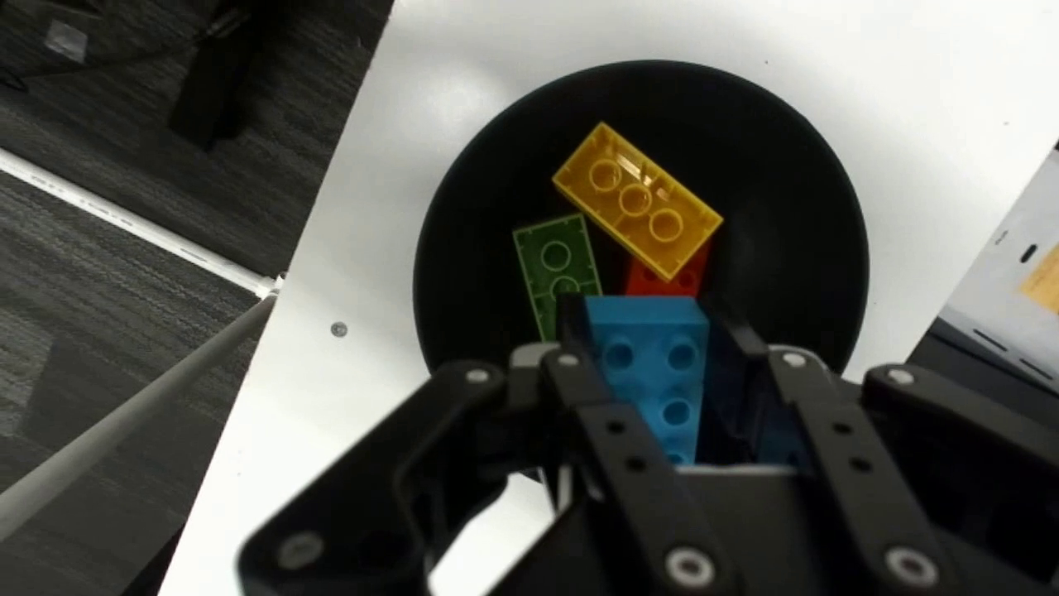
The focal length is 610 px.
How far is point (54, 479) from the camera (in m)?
0.580
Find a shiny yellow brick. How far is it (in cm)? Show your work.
Position in the image: (637, 199)
Opposite edges: (574, 152), (696, 252)
Apparent span = √((696 − 574)² + (252 − 152)²) = 158 px
Actual span ≈ 6.2 cm
Distance from the camera = focal length × actual span / apparent span = 610 × 6.2 / 158 = 23.9 cm
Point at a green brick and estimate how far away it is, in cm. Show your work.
Position in the image: (558, 273)
Opposite edges: (524, 286), (596, 268)
Apparent span = √((596 − 524)² + (286 − 268)²) = 74 px
Actual span ≈ 3.3 cm
Distance from the camera = focal length × actual span / apparent span = 610 × 3.3 / 74 = 27.2 cm
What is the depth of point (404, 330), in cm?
29.8
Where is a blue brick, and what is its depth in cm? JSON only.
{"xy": [649, 331], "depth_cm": 16.1}
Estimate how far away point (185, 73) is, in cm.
99.5
